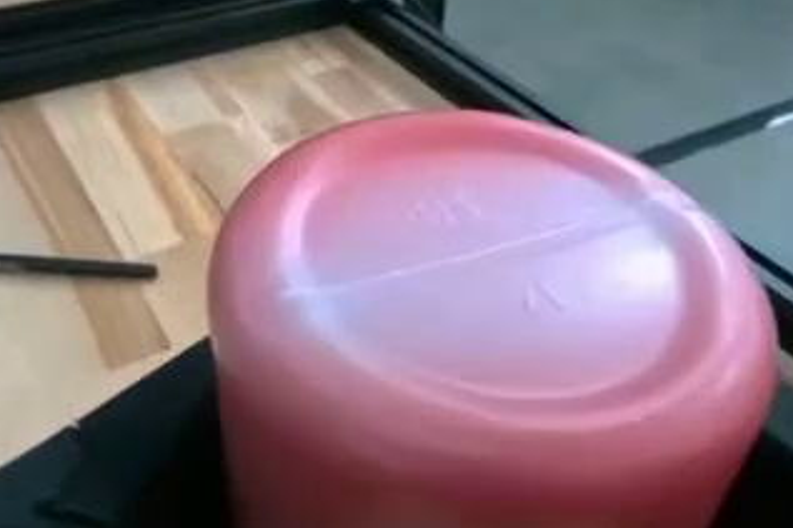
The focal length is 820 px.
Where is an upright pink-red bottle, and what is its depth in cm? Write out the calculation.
Pixel: (494, 381)
Edges: (221, 395), (771, 395)
Span in pixels = 771 − 221 = 550 px
True span ≈ 4.5 cm
Depth = focal length × true span / span in pixels = 820 × 4.5 / 550 = 6.7 cm
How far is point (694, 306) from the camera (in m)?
0.069
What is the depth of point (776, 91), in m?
2.189
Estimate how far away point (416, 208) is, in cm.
7.7
